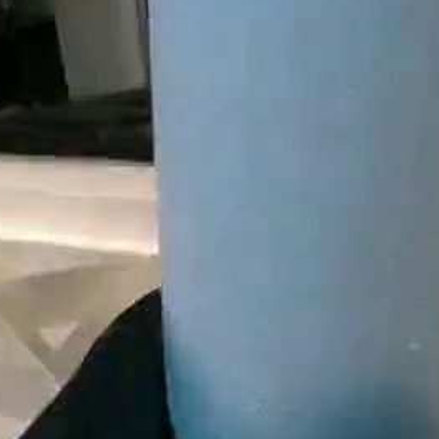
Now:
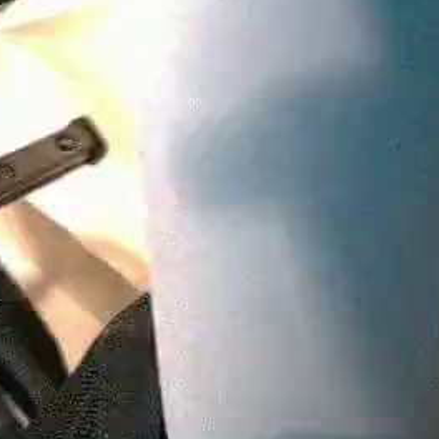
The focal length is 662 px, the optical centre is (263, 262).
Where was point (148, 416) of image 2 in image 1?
on the gripper
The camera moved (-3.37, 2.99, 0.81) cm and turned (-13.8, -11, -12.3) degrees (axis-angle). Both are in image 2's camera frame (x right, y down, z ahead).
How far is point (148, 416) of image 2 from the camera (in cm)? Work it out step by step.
Same point in image 1: it moves with the camera, so can't triangulate
Depth by eye ≈ 7.3 cm
